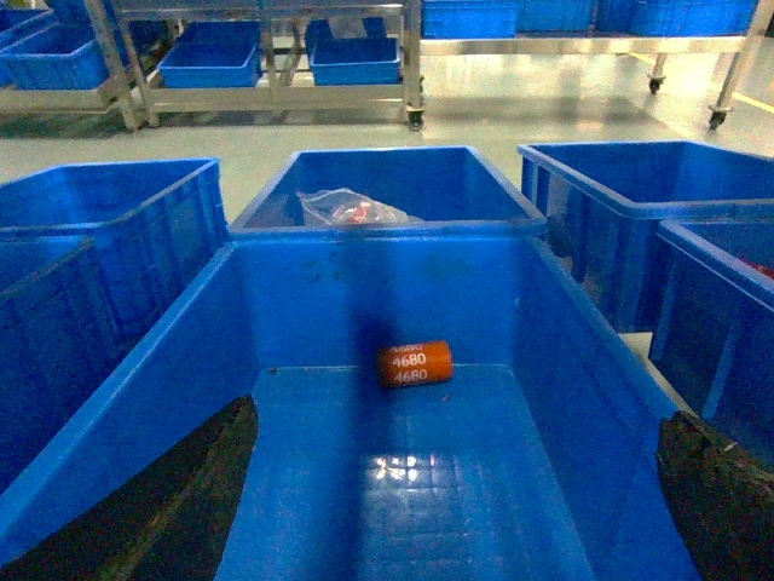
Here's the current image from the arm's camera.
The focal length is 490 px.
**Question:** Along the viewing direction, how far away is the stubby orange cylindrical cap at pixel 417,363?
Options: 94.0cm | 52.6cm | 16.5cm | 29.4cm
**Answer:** 52.6cm

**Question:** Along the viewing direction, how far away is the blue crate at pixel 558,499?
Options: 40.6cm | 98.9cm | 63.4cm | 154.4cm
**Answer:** 40.6cm

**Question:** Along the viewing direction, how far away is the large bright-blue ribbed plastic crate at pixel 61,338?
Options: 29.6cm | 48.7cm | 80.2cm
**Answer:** 48.7cm

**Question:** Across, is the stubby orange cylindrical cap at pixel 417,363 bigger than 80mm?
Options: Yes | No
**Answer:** No

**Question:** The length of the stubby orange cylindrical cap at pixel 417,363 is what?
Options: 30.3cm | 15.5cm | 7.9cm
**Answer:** 7.9cm

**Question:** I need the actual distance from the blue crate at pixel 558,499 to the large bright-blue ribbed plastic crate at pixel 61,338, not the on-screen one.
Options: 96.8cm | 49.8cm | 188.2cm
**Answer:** 49.8cm

